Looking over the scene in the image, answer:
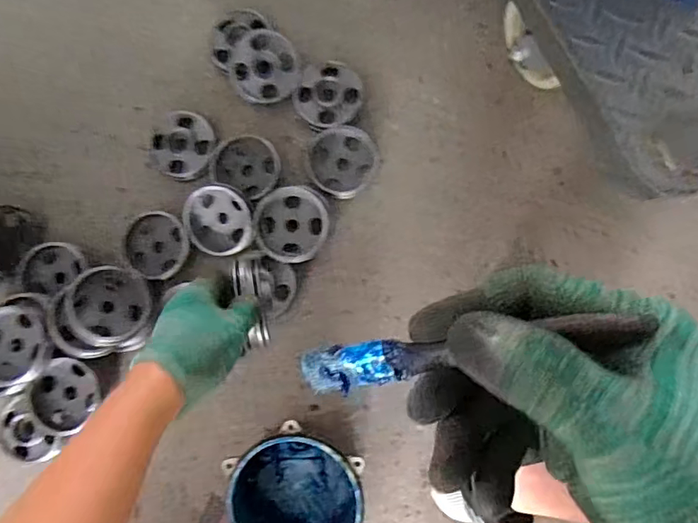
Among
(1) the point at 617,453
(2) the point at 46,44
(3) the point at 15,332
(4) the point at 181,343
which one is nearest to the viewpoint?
(1) the point at 617,453

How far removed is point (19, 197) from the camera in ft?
2.202

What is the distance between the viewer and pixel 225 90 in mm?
709

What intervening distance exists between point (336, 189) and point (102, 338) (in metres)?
0.331

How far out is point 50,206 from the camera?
676mm

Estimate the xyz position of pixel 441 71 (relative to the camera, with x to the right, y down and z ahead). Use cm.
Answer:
(11.8, -24.5, 67.7)

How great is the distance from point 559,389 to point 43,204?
718 millimetres

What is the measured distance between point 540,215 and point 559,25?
0.231m

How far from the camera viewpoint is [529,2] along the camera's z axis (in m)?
0.506

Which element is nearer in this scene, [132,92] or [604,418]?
[604,418]

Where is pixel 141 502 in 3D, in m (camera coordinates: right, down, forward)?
(-0.259, 0.300, 0.621)

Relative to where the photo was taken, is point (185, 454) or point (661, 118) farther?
point (185, 454)

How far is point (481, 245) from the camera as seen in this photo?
65.0cm

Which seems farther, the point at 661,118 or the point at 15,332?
the point at 15,332

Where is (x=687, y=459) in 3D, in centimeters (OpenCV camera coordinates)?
(9.6, 5.6, 15.6)

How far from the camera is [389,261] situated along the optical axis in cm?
65.4

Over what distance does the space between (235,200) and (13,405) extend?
1.303ft

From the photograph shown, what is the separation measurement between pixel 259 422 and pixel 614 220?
0.501 m

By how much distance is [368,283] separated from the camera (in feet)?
2.137

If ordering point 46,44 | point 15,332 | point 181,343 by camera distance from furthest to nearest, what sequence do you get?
point 46,44 > point 15,332 > point 181,343

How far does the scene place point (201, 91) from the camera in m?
0.709

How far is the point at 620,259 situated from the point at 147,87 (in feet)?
2.134

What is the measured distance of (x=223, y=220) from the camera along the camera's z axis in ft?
2.126
